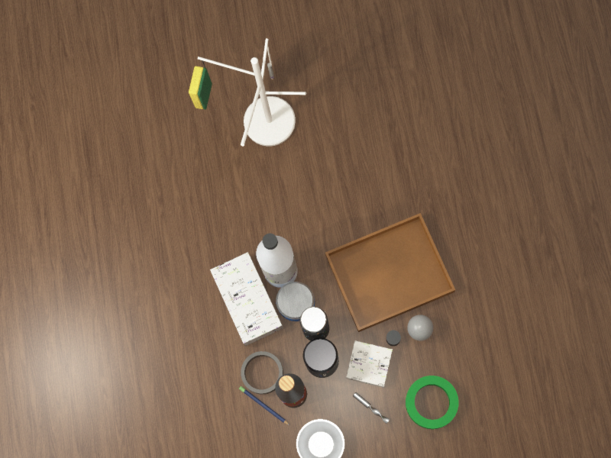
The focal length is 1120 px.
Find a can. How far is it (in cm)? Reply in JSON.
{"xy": [321, 357], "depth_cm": 236.5}
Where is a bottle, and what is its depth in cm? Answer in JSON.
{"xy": [291, 390], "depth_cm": 225.5}
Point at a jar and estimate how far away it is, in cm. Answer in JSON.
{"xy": [315, 323], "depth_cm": 235.8}
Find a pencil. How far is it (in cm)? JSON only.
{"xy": [263, 405], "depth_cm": 244.9}
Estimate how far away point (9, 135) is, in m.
2.638
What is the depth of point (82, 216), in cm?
258.1
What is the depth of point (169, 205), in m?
2.576
